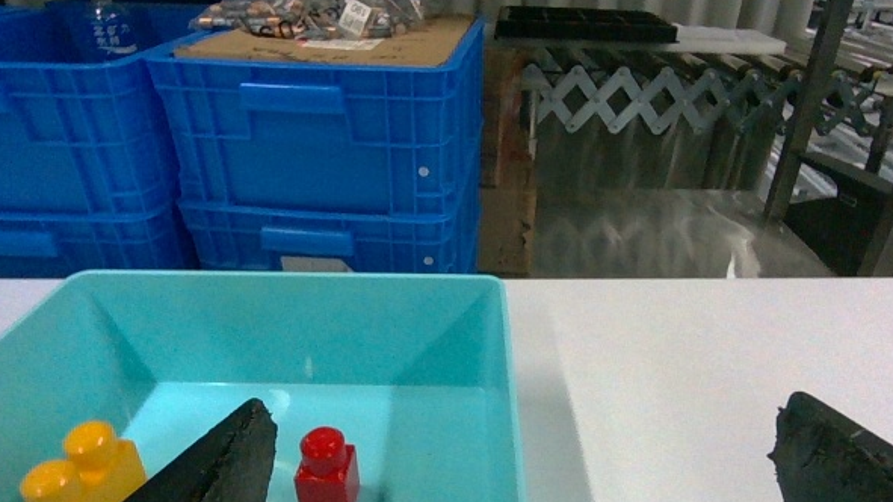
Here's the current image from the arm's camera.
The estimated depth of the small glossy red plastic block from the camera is 13.9 inches.
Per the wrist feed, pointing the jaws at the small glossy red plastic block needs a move down.
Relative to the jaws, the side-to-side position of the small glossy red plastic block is 3.7 inches to the left.
